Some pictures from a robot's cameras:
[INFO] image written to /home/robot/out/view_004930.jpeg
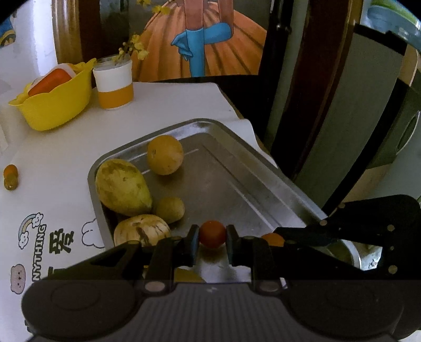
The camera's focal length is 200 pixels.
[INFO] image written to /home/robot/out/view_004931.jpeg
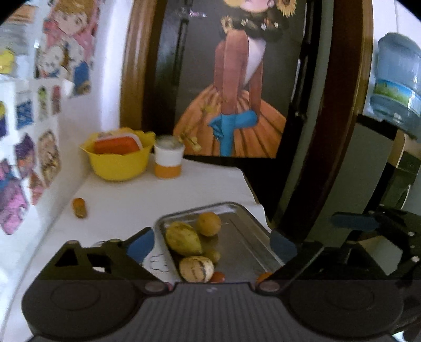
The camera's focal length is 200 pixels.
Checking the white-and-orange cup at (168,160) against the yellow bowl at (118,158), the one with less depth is the yellow bowl.
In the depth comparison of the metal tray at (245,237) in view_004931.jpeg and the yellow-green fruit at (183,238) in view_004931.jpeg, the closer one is the yellow-green fruit.
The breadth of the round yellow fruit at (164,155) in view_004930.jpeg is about 4 cm.
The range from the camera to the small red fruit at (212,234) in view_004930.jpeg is 15 cm.
